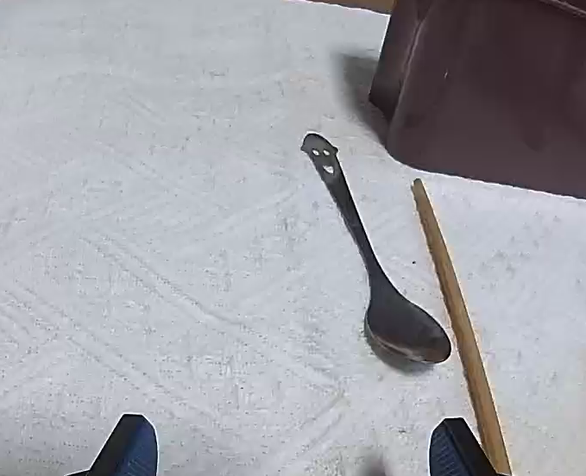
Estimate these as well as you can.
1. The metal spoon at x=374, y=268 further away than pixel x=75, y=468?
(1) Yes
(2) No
(1) Yes
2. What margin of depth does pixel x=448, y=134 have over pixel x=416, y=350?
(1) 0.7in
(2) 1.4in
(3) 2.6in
(3) 2.6in
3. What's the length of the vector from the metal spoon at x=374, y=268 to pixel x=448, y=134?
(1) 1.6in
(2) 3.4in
(2) 3.4in
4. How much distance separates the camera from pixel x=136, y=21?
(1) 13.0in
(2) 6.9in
(1) 13.0in
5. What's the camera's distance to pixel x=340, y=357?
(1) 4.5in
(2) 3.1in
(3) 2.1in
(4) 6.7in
(4) 6.7in
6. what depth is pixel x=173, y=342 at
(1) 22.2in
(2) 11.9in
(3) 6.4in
(3) 6.4in
